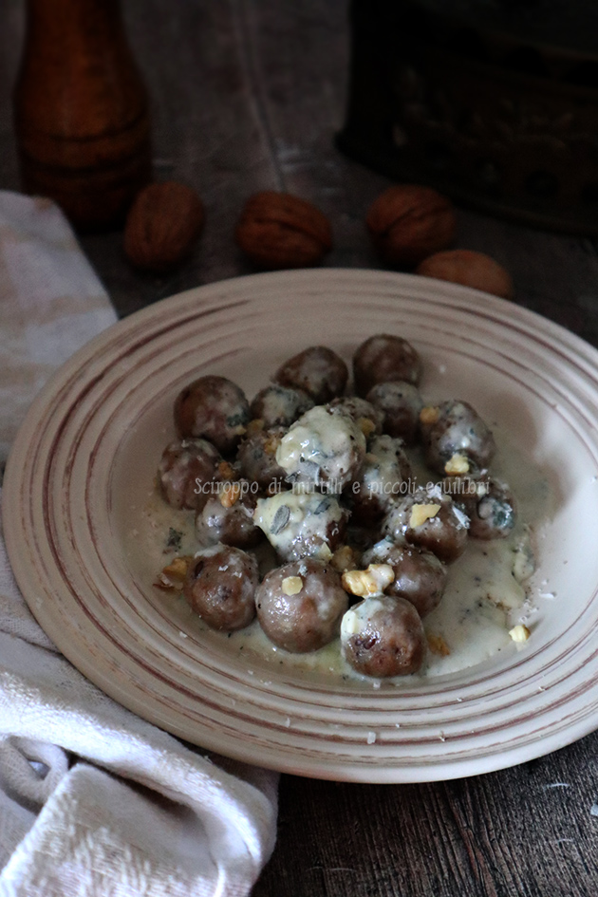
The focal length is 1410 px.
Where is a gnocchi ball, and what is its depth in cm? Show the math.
Pixel: (301, 605)
Opposite edges: (282, 647), (321, 563)
Size in the image = sqrt((321 - 282)**2 + (647 - 563)**2) = 93 px
Actual size ~ 3.4 cm
Depth = focal length * actual size / size in the image = 1410 * 3.4 / 93 = 51.5 cm
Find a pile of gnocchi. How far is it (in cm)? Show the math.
Pixel: (329, 502)
Opposite edges: (167, 502), (512, 494)
Size in the image = sqrt((512 - 167)**2 + (502 - 494)**2) = 345 px
Actual size ~ 13.3 cm
Depth = focal length * actual size / size in the image = 1410 * 13.3 / 345 = 54.4 cm
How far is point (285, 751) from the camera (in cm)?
46.7
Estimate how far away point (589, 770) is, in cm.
50.7
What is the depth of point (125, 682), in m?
0.483
